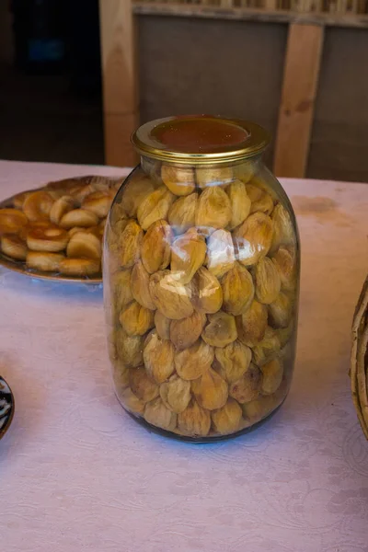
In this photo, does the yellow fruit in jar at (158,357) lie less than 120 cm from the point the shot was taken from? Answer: Yes.
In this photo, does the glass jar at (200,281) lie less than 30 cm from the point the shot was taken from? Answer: No.
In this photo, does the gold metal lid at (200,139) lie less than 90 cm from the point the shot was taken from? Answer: Yes.
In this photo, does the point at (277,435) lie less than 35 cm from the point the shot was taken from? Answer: No.
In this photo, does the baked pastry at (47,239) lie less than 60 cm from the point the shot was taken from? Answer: No.
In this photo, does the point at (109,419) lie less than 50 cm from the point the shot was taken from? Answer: No.
